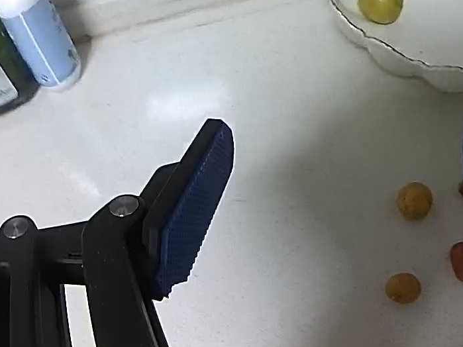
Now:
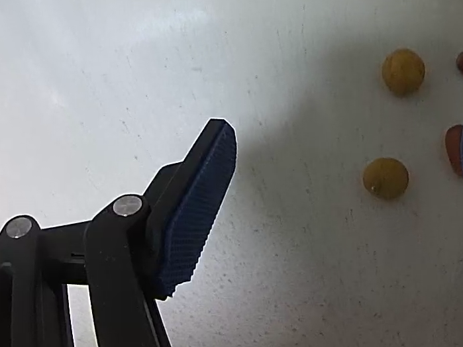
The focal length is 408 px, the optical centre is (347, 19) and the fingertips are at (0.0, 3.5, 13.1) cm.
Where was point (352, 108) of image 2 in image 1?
[373, 232]
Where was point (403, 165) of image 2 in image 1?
[416, 278]
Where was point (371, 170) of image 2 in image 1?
[390, 284]
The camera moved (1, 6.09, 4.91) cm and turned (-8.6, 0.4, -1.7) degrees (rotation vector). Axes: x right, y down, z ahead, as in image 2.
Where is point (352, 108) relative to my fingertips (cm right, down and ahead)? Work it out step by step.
Same point in image 1: (373, 232)
Lens distortion: too large to triangulate
Depth by eye ≈ 23.9 cm
Right of the camera = (x - centre x) * depth / focal length = (352 - 347) * 23.9 / 408 = 0.3 cm
Down from the camera = (y - centre y) * depth / focal length = (108 - 19) * 23.9 / 408 = 5.2 cm
Offset = (right, down, depth) - fingertips = (0.3, 5.2, 23.9) - (0.0, 3.5, 13.1) = (0.3, 1.7, 10.8) cm
Between the fingers? no
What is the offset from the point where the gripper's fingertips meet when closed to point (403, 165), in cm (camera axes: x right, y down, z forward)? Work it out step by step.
Same point in image 1: (416, 278)
Lens distortion: too large to triangulate
Depth by eye ≈ 20.0 cm
Right of the camera ≈ 2.9 cm
Down from the camera ≈ 7.6 cm
Offset = (right, down, depth) - fingertips = (2.9, 7.6, 20.0) - (0.0, 3.5, 13.1) = (2.9, 4.1, 6.9) cm
Between the fingers? no
